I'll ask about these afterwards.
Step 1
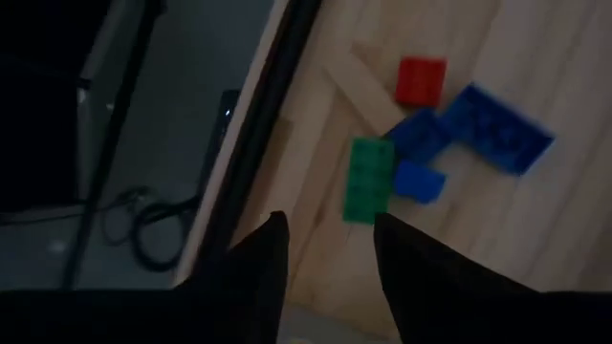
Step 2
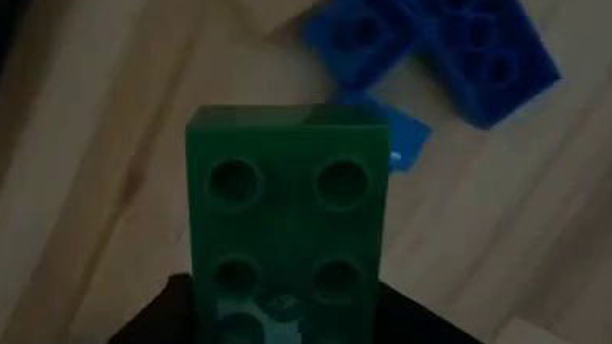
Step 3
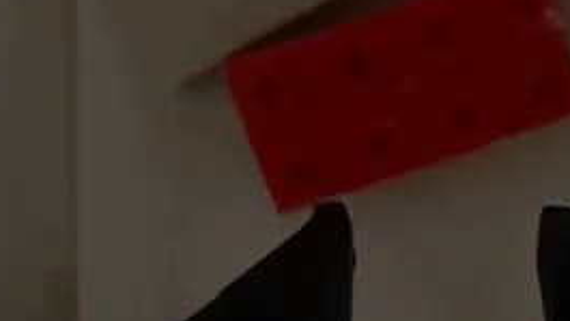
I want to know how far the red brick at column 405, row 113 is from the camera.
125 mm

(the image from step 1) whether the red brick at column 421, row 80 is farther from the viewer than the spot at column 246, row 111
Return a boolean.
false

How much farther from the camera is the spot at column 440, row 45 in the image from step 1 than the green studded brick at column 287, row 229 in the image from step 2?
152 mm

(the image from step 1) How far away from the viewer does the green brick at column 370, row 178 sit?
226 mm

